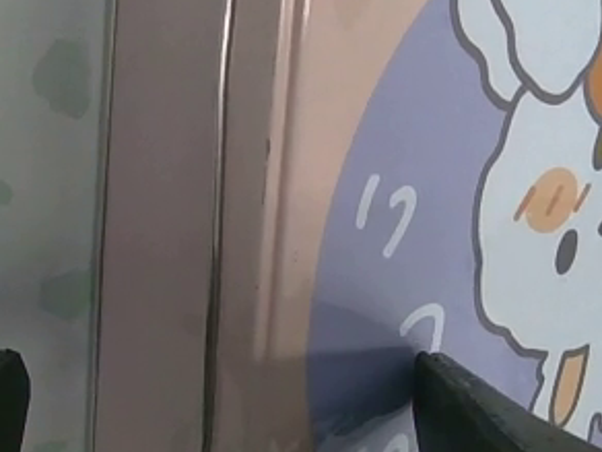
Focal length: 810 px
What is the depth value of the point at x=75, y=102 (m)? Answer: 0.16 m
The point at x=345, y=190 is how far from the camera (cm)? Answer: 13 cm
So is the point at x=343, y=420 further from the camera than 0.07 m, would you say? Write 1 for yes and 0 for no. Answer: 1
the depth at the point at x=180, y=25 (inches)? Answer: 5 in
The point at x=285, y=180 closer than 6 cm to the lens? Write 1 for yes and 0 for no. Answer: 0
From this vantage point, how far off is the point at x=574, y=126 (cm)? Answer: 16 cm
